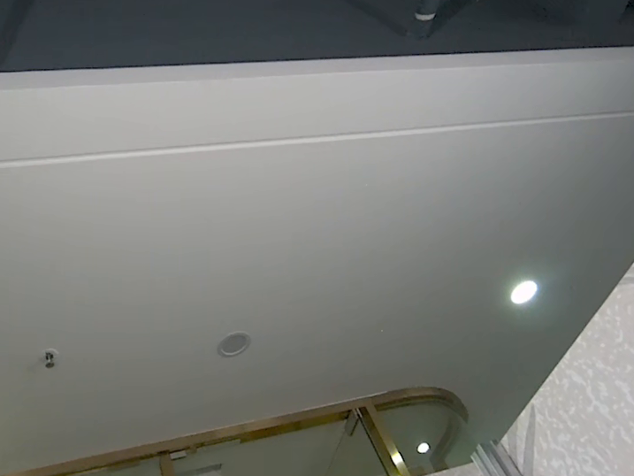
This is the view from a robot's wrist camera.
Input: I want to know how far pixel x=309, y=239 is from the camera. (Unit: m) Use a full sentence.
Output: The estimated depth of pixel x=309, y=239 from the camera is 2.139 m.
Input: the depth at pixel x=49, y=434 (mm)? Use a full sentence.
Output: The estimated depth of pixel x=49, y=434 from the camera is 2242 mm.
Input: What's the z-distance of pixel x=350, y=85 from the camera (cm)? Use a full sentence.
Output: The distance from the camera to pixel x=350, y=85 is 179.1 cm.
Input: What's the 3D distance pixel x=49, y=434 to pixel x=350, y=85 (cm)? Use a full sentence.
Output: Pixel x=350, y=85 lies at a distance from pixel x=49, y=434 of about 169.9 cm.
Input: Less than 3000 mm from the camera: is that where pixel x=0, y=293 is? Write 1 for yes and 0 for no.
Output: 1
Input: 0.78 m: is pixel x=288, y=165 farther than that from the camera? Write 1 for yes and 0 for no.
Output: 1
